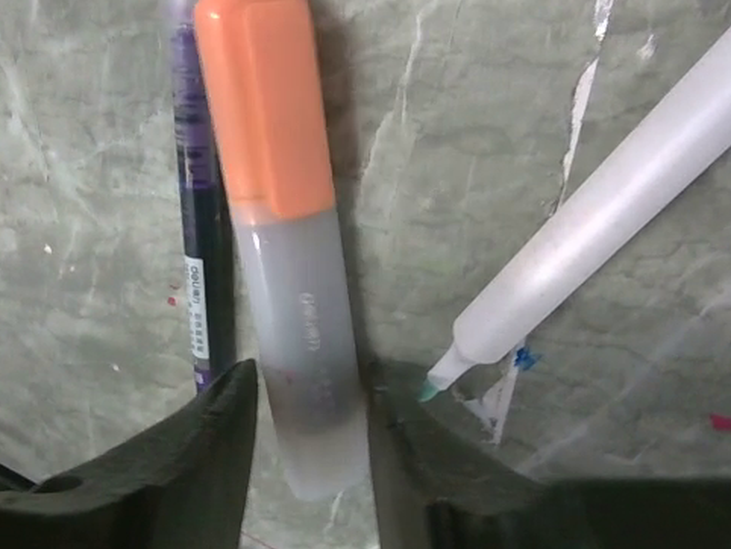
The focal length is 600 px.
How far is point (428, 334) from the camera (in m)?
0.140
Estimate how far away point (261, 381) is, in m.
0.169
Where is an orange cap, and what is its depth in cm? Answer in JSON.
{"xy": [254, 28], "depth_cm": 11.4}
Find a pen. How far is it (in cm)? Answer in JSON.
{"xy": [207, 232], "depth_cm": 15.1}
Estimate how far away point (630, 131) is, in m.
0.105
